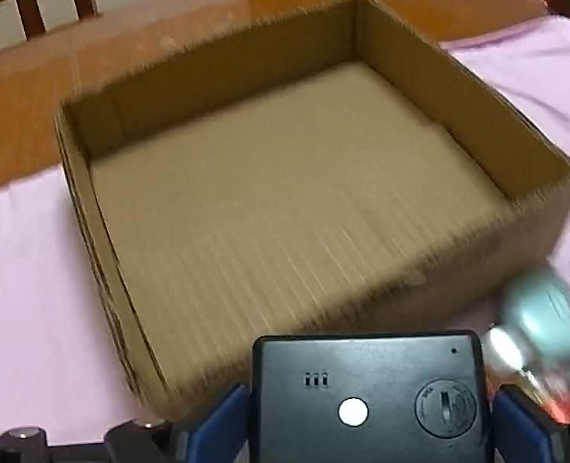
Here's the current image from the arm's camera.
Question: Say how far the open cardboard box at pixel (541, 201) is from pixel (531, 76). It may not be in the frame, in which case answer "None".
Answer: 9.4 inches.

